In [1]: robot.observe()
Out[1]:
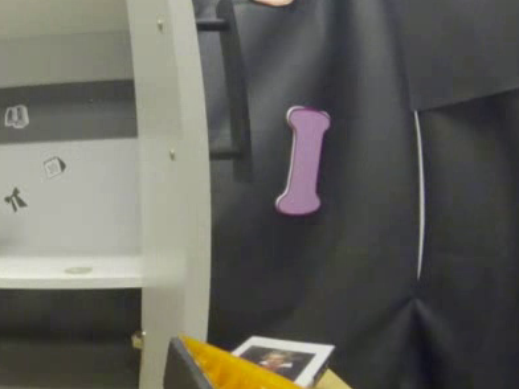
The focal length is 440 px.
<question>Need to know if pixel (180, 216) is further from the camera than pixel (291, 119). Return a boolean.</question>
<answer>False</answer>
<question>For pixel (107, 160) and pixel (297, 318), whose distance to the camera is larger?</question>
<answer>Pixel (297, 318)</answer>
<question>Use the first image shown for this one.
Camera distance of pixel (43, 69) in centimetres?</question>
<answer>68.4 centimeters</answer>
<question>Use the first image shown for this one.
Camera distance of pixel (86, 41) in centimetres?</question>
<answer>70.3 centimeters</answer>
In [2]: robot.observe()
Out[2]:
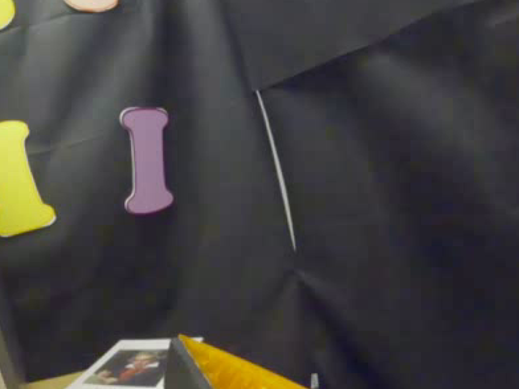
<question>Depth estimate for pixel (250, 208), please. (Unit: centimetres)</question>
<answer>118.4 centimeters</answer>
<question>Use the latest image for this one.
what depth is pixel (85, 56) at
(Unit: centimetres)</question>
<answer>98.3 centimeters</answer>
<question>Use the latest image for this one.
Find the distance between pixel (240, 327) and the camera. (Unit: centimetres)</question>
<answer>119.5 centimeters</answer>
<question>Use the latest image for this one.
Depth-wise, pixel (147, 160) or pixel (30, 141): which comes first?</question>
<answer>Pixel (30, 141)</answer>
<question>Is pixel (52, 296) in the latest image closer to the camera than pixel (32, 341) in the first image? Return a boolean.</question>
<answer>False</answer>
